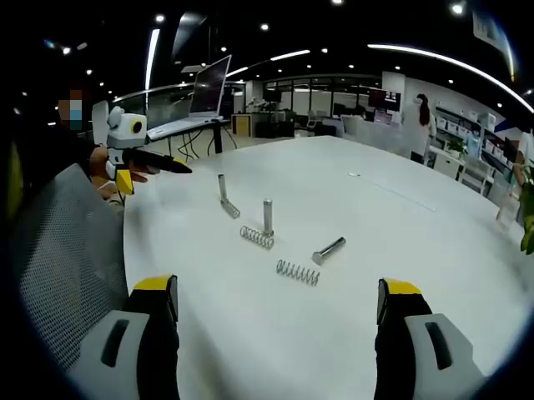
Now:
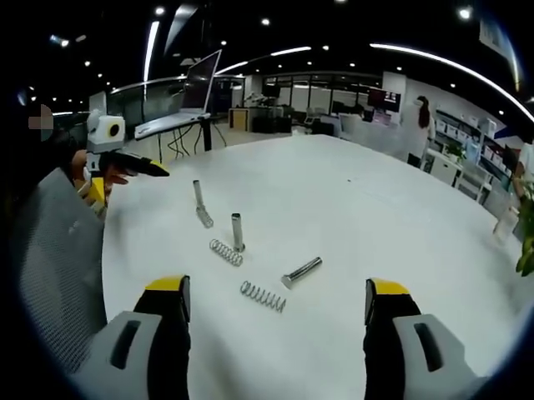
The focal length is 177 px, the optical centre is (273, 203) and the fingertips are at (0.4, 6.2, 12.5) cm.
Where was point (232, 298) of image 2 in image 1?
[264, 279]
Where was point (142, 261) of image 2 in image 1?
[168, 252]
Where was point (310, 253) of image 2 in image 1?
[333, 235]
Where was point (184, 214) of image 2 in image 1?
[208, 207]
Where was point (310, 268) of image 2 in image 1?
[336, 247]
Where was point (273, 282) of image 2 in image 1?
[304, 260]
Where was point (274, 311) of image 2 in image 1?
[308, 285]
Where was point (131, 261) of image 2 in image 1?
[155, 254]
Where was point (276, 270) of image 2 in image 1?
[304, 251]
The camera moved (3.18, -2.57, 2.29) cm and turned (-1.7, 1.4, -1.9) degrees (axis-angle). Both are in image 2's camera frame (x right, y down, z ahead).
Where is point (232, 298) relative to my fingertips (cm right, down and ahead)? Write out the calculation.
In image 1: (264, 279)
Lens distortion: too large to triangulate
Estimated depth ≈ 17.4 cm
Right of the camera ≈ -4.6 cm
Down from the camera ≈ 10.8 cm
From the fingertips = (right, down, depth) − fingertips = (-4.6, 10.8, 17.4) − (0.4, 6.2, 12.5) = (-5.0, 4.6, 4.9) cm
Between the fingers? no
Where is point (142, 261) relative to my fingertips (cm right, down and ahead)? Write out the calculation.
In image 1: (168, 252)
Lens distortion: too large to triangulate
Estimated depth ≈ 19.6 cm
Right of the camera ≈ -19.2 cm
Down from the camera ≈ 8.5 cm
From the fingertips = (right, down, depth) − fingertips = (-19.2, 8.5, 19.6) − (0.4, 6.2, 12.5) = (-19.6, 2.3, 7.1) cm
Between the fingers? no
